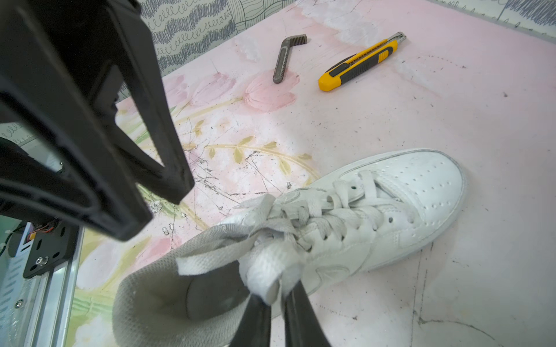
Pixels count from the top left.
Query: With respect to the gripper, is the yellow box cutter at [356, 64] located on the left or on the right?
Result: right
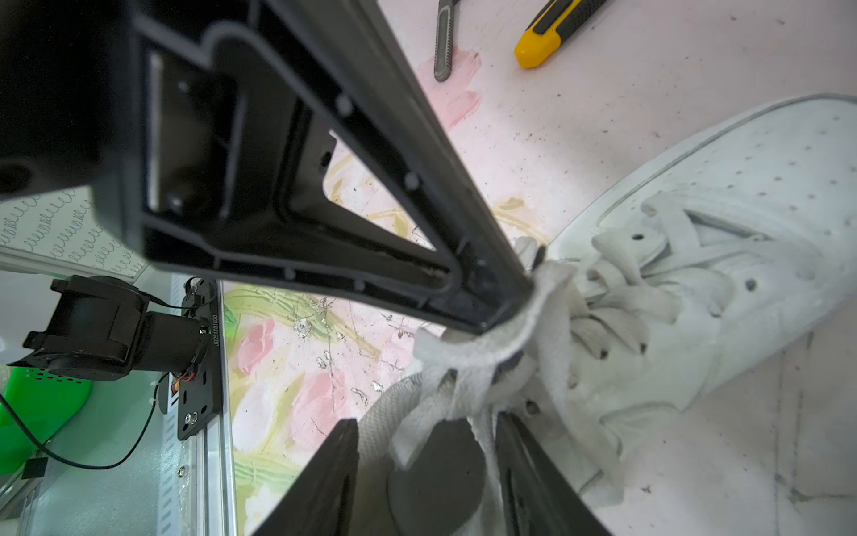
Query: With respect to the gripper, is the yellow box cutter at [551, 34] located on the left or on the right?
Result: right
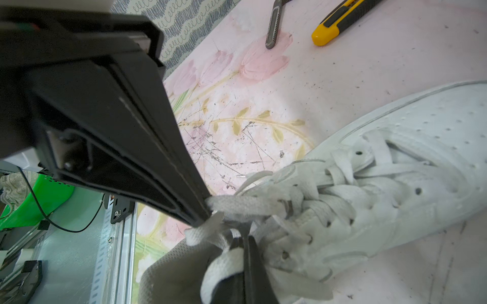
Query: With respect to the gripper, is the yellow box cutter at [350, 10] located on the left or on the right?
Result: right
